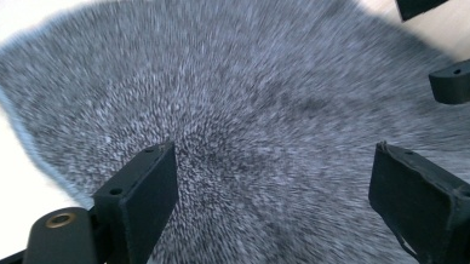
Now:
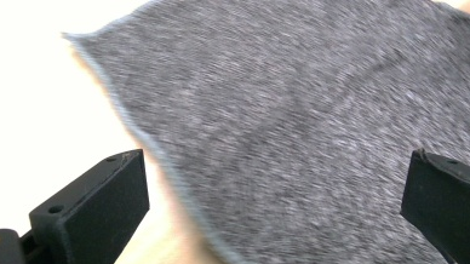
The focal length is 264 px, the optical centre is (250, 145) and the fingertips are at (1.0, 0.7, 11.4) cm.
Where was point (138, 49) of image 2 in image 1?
[49, 66]
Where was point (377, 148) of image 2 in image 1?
[300, 155]
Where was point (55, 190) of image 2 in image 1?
out of view
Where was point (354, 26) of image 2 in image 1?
[285, 32]
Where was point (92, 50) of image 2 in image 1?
out of view
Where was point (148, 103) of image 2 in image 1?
[57, 127]
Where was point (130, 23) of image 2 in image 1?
[42, 36]
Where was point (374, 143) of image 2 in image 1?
[298, 150]
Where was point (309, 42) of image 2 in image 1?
[237, 51]
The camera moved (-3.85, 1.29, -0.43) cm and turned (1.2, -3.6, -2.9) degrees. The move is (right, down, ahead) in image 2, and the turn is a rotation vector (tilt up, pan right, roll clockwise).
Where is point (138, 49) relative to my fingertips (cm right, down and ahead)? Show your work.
In image 1: (49, 66)
Lens distortion: small
With the camera's turn undone = (49, 66) rotated by (-1.2, 3.6, 2.9) degrees = (79, 66)
Parallax in x = 79 - 138 = -59 px
Pixels from centre = 79 - 250 = -171 px
Depth = (focal length * move right - pixels from centre * move ahead) / parallax = (264 * (-3.85) - (-171) * (-0.43)) / (-59) = (-1016.4 - 73.53) / (-59) = -1089.93 / (-59) = 18.5 cm
Right of the camera ~ -8.0 cm
Down from the camera ~ -6.8 cm
From the fingertips = (right, down, depth) - fingertips = (-8.0, -6.8, 18.5) - (1.0, 0.7, 11.4) = (-9.0, -7.5, 7.1) cm
Between the fingers? no
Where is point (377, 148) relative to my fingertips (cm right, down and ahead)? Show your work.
In image 1: (300, 155)
Lens distortion: small
With the camera's turn undone = (300, 155) rotated by (-1.2, 3.6, 2.9) degrees = (317, 164)
Parallax in x = 317 - 377 = -60 px
Pixels from centre = 317 - 250 = 67 px
Depth = (focal length * move right - pixels from centre * move ahead) / parallax = (264 * (-3.85) - 67 * (-0.43)) / (-60) = (-1016.4 - (-28.81)) / (-60) = -987.59 / (-60) = 16.5 cm
Right of the camera = (x - centre x) * depth / focal length = (377 - 250) * 16.5 / 264 = 7.9 cm
Down from the camera = (y - centre y) * depth / focal length = (148 - 145) * 16.5 / 264 = 0.2 cm
From the fingertips = (right, down, depth) - fingertips = (7.9, 0.2, 16.5) - (1.0, 0.7, 11.4) = (6.9, -0.5, 5.1) cm
Between the fingers? no
